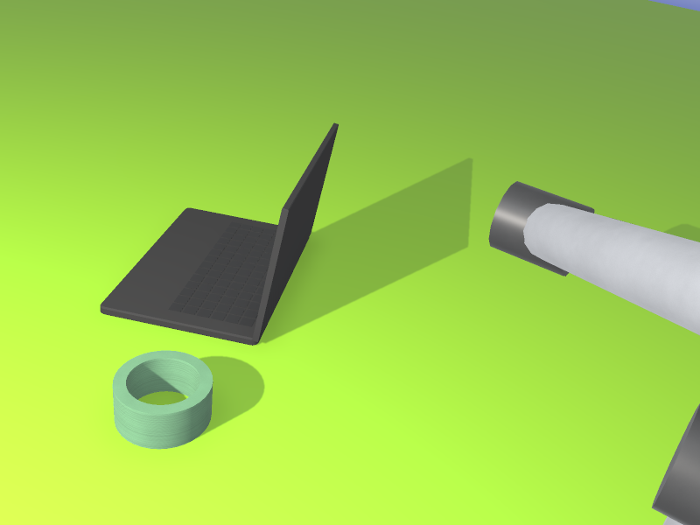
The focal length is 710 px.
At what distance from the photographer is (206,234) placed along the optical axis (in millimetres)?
1102

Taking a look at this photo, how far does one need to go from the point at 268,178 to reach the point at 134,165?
9.71 inches

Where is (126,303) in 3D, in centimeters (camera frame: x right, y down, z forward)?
(-29.0, 5.3, 92.1)

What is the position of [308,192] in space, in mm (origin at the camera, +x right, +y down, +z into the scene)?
(-55, -93, 935)

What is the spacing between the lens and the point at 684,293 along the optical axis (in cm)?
51.6

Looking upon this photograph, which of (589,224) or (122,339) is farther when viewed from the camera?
(122,339)

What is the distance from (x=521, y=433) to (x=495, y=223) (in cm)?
24.5

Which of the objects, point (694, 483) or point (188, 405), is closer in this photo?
point (694, 483)

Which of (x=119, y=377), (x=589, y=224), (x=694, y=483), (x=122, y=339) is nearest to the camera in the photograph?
(x=694, y=483)

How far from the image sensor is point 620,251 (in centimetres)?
61.2

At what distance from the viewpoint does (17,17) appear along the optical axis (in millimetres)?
2097

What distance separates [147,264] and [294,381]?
304 millimetres

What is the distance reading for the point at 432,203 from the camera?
4.397ft

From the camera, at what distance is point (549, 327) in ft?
3.355

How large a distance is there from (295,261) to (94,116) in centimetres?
71.2

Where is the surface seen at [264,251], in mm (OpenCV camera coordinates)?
(-130, -17, 1081)

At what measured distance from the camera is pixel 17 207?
3.684 feet

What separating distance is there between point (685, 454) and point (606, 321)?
57.8 cm

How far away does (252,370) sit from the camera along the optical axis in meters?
0.857

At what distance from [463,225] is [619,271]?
67.3cm

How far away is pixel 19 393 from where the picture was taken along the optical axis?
77.4cm

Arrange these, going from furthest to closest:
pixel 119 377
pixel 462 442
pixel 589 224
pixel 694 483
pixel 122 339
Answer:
pixel 122 339 > pixel 462 442 > pixel 119 377 > pixel 589 224 > pixel 694 483

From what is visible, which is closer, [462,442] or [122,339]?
[462,442]
